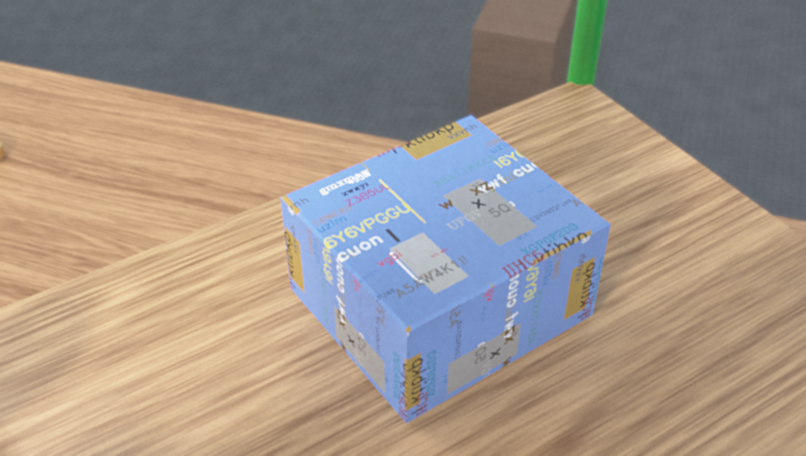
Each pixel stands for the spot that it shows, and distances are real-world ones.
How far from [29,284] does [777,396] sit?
0.47 metres

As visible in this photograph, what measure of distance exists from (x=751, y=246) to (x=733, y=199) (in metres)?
0.02

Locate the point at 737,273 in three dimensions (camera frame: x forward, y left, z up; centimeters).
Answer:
(28.7, -9.9, -1.3)

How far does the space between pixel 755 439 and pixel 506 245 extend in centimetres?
8.0

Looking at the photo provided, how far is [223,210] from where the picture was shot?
636 millimetres

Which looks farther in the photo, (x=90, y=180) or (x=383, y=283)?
(x=90, y=180)

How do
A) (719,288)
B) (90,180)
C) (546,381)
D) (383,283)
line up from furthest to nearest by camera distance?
(90,180) > (719,288) > (546,381) > (383,283)

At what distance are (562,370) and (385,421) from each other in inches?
1.97

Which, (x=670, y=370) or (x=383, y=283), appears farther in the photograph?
(x=670, y=370)

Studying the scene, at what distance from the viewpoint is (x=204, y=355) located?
0.863 ft

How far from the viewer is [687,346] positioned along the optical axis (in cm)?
26.6

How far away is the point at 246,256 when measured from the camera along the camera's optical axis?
0.29 meters

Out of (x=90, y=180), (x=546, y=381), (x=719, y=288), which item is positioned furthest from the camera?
(x=90, y=180)

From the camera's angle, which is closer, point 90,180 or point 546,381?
point 546,381

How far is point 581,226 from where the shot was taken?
0.25m

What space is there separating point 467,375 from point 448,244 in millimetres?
35

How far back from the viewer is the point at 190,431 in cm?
24.5

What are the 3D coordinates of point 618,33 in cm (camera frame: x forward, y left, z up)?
(256.8, -57.3, 51.7)

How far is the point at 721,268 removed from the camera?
28.8cm

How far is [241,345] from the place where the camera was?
0.872ft

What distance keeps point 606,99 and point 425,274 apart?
14.8 cm

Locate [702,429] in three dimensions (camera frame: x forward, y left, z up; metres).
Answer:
(0.245, -0.076, -0.051)

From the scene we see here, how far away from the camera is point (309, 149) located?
0.68 meters
